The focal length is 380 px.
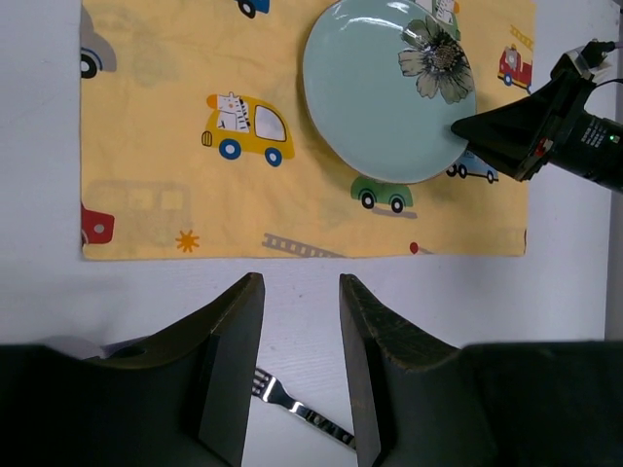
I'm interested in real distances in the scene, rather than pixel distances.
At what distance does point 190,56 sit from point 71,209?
15.6 cm

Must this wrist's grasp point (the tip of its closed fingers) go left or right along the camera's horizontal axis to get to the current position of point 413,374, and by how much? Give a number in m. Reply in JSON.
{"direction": "right", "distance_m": 0.018}

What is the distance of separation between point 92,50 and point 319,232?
0.242 m

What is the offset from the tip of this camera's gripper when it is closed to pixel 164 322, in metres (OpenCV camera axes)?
(-0.119, 0.053, 0.167)

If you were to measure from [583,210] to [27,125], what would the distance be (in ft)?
2.510

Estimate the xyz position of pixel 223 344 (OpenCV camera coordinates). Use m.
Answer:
(-0.021, 0.024, 0.086)

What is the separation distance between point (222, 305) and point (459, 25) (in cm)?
51.4

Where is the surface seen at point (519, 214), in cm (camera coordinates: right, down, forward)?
(30.0, -3.6, 55.4)

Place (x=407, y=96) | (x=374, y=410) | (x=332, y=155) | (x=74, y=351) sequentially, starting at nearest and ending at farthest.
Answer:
(x=374, y=410), (x=74, y=351), (x=332, y=155), (x=407, y=96)

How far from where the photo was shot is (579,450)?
0.029 meters

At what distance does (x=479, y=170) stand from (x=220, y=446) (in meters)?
0.504

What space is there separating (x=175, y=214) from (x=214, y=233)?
0.120ft

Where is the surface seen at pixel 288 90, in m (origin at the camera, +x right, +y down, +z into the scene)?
(-0.024, -0.141, 0.362)

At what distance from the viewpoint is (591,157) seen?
1.199ft

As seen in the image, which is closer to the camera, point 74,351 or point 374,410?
point 374,410

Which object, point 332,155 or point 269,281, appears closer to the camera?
point 269,281

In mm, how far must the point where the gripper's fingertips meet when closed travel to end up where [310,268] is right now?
234

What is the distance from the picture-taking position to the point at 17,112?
26.2 centimetres

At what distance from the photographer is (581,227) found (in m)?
0.644

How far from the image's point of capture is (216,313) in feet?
0.326

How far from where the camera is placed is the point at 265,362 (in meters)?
0.364

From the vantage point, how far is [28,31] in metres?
0.264

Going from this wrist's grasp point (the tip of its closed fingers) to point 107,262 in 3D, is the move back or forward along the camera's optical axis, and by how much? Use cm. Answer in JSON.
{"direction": "forward", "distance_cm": 14.4}

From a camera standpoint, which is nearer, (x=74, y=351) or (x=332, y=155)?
(x=74, y=351)

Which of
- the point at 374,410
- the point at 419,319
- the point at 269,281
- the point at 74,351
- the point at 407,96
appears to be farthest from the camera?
the point at 419,319

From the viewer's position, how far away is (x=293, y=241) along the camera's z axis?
37.2 centimetres

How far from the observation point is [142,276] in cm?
30.6
